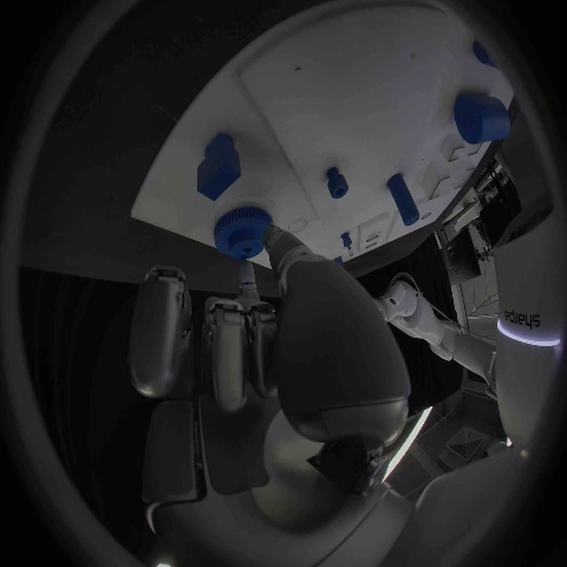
So how far away from us is the blue block located at [221, 167] in this picture (centimetres)? Roughly is fine.
6 cm
depth from camera for the spot at pixel [402, 299]
I need it in centimetres. Roughly is fine.
37 cm
Does the spot at pixel [351, 213] appear deeper in the image than the spot at pixel [312, 239]? Write 1 for yes and 0 for no.
0
Say the depth of the spot at pixel [212, 154]. I need it in centimetres. Roughly is fine.
7 cm
